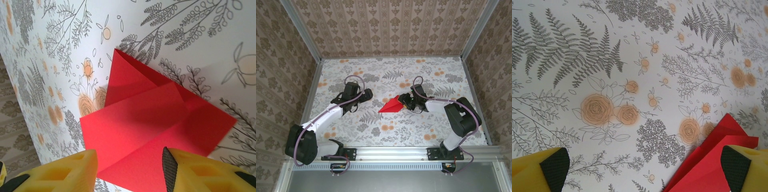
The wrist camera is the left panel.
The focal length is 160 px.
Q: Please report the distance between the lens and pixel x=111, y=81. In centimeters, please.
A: 12.8 centimeters
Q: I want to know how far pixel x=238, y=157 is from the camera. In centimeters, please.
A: 8.0 centimeters
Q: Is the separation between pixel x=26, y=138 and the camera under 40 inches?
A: Yep
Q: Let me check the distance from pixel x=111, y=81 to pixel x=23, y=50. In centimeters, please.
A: 30.0 centimeters
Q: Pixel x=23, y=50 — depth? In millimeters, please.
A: 325 millimeters
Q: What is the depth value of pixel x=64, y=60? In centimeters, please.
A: 19.5 centimeters
